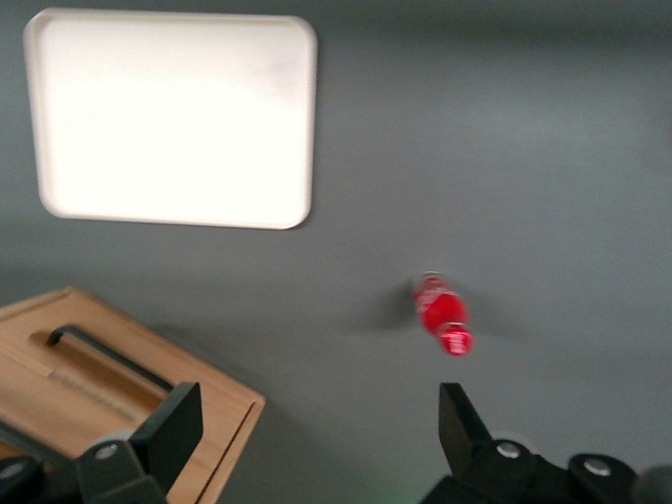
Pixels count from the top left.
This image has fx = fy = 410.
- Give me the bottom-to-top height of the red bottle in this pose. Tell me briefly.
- The red bottle stands 19.4 centimetres high.
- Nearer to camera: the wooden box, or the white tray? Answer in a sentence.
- In the comparison between the wooden box and the white tray, the closer to the camera is the wooden box.
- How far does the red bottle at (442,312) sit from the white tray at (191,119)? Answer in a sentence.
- Measured point to point, the white tray at (191,119) and the red bottle at (442,312) are 41.9 centimetres apart.
